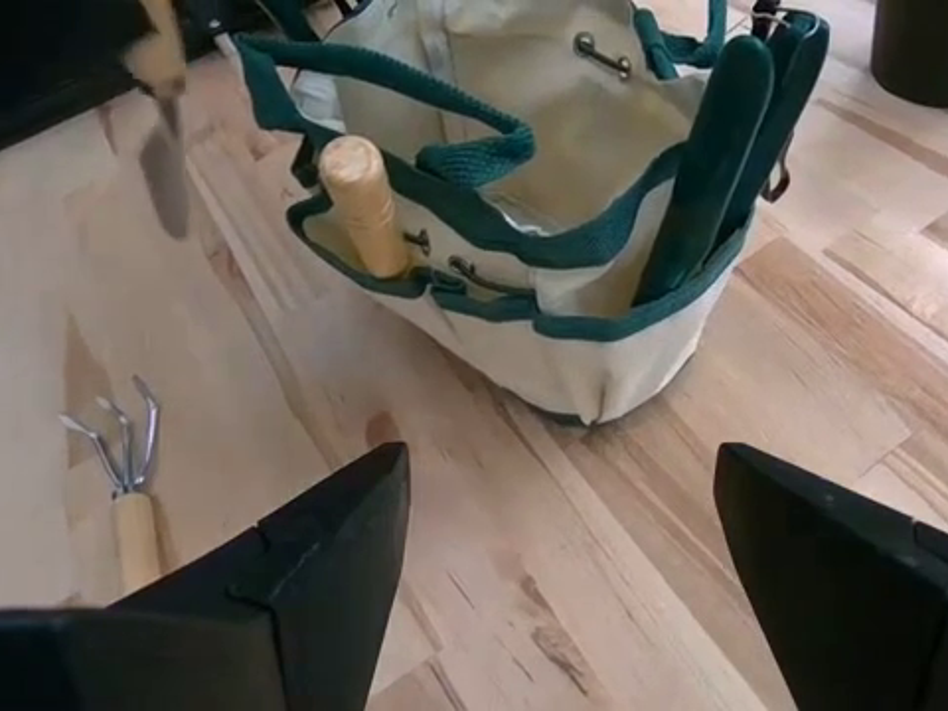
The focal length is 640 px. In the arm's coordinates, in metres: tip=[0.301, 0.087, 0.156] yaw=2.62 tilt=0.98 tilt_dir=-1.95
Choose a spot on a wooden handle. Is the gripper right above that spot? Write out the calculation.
Wooden handle: at (350, 168)
Where the gripper would land: (636, 649)
Error right in the image: about -0.063 m
Error up in the image: about 0.106 m
Image right, in the arm's axes = (cos(yaw), sin(yaw)) = (cos(2.62), sin(2.62)) = (-0.867, 0.498)
Image up, in the arm's axes = (-sin(yaw), cos(yaw)) = (-0.498, -0.867)
Move = error right * image right + error up * image up = -0.063 * (-0.867, 0.498) + 0.106 * (-0.498, -0.867) = (0.002, -0.123) m
New position = tip + move = (0.301, 0.087) + (0.002, -0.123) = (0.303, -0.036) m
Distance to move = sqrt(0.002^2 + (-0.123)^2) = 0.123 m
Lined up (within 0.02 m)? 0.123 >= 0.02, so no
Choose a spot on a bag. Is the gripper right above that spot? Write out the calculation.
Bag: at (522, 99)
Where the gripper would land: (636, 649)
Error right in the image: about -0.022 m
Error up in the image: about 0.211 m
Image right, in the arm's axes = (cos(yaw), sin(yaw)) = (cos(2.62), sin(2.62)) = (-0.867, 0.498)
Image up, in the arm's axes = (-sin(yaw), cos(yaw)) = (-0.498, -0.867)
Move = error right * image right + error up * image up = -0.022 * (-0.867, 0.498) + 0.211 * (-0.498, -0.867) = (-0.086, -0.194) m
New position = tip + move = (0.301, 0.087) + (-0.086, -0.194) = (0.215, -0.107) m
Distance to move = sqrt((-0.086)^2 + (-0.194)^2) = 0.212 m
Lined up (within 0.02 m)? 0.212 >= 0.02, so no
